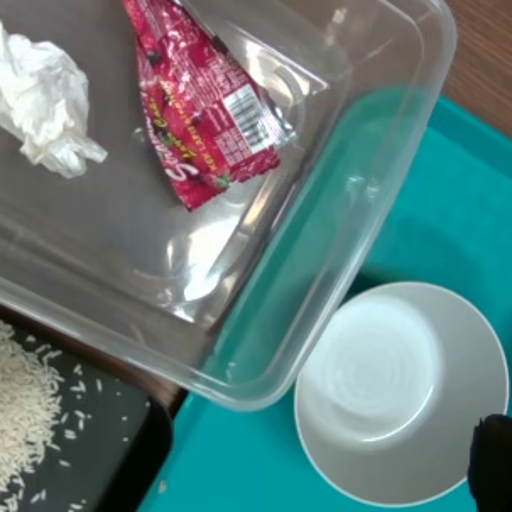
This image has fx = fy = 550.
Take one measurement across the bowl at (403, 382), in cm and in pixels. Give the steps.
Actual span ≈ 12.3 cm
Edges: (342, 492), (459, 296)
Span in the image = √((459 - 342)² + (492 - 296)²) = 228 px
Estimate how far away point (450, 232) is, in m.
0.336
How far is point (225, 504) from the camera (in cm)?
32.3
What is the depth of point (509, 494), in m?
0.084
